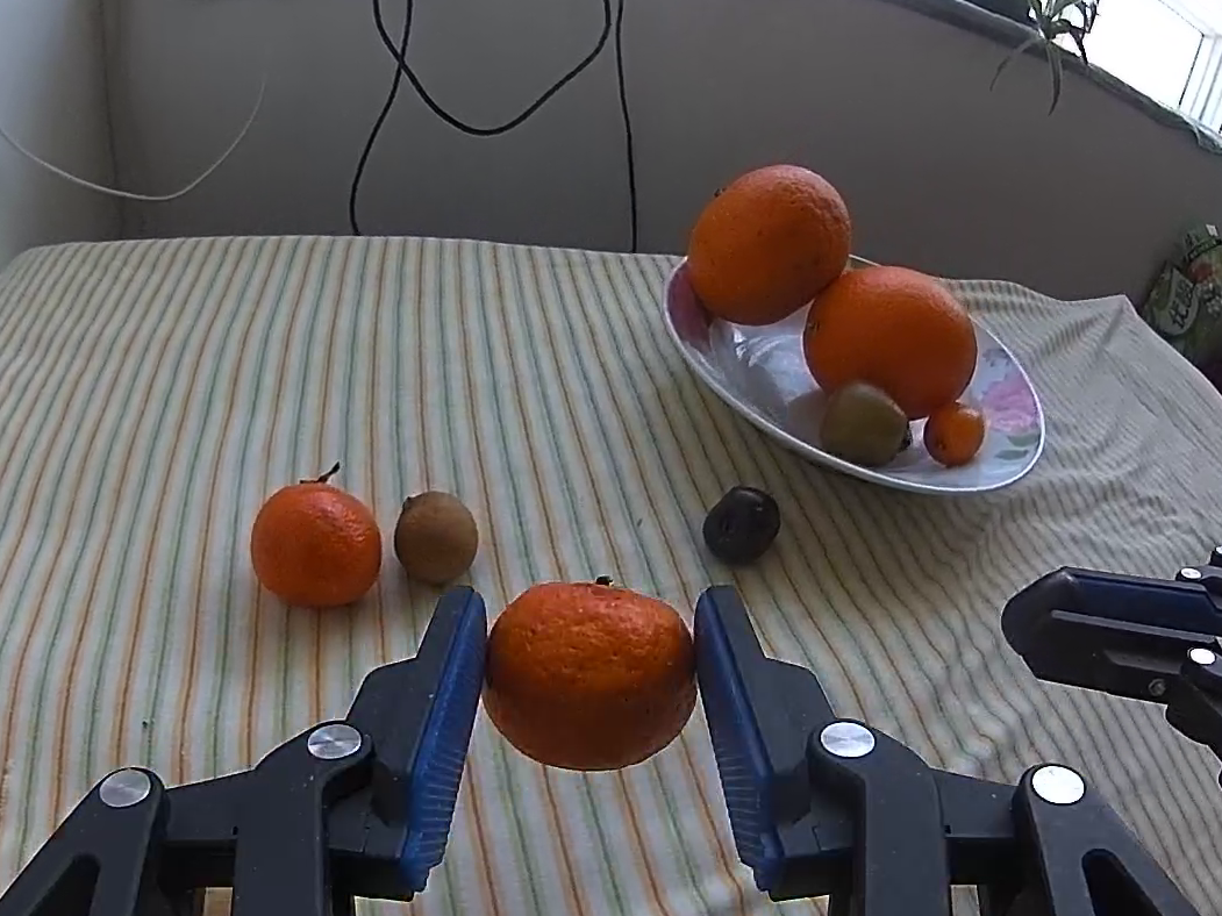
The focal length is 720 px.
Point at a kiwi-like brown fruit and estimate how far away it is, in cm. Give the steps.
Location: (434, 539)
Edge pixels: (421, 585), (450, 494)
Size in the image = √((450 − 421)² + (585 − 494)²) = 96 px
Physical size ≈ 2.8 cm
Depth = focal length × physical size / size in the image = 720 × 2.8 / 96 = 21.0 cm
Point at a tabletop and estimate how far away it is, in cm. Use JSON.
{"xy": [24, 464], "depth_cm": 20.2}
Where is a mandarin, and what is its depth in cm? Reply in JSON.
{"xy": [591, 675], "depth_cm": 10.8}
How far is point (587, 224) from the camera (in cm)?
57.5
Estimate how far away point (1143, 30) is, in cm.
124.4
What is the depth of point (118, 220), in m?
0.466
